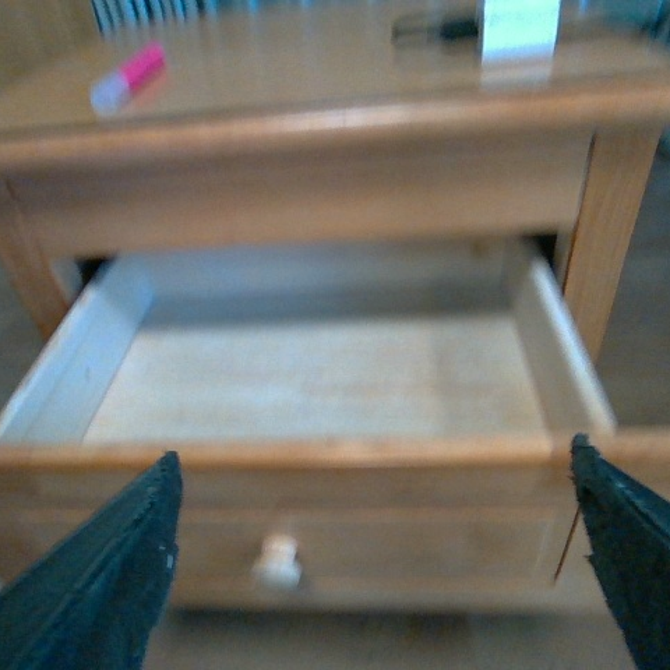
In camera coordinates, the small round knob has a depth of 28 centimeters.
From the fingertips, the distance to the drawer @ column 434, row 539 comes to 20 centimeters.
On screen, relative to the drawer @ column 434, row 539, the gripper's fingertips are higher.
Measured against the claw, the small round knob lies left.
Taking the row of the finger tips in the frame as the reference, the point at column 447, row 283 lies above it.
